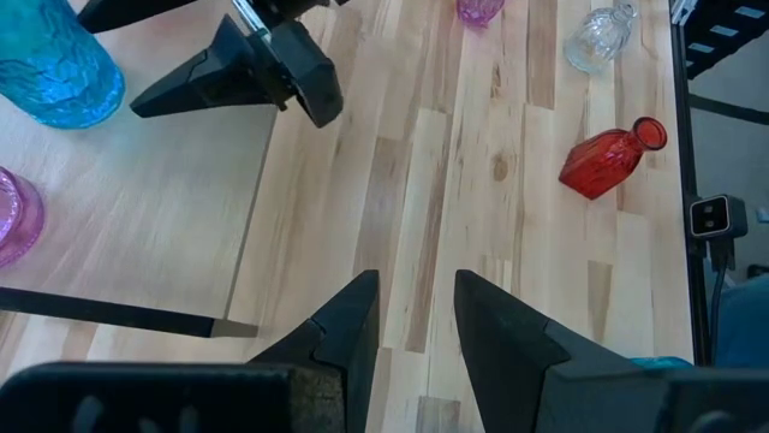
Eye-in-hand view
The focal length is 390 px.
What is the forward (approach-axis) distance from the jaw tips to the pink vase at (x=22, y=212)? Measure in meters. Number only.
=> 0.115
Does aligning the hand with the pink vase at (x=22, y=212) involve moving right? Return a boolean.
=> false
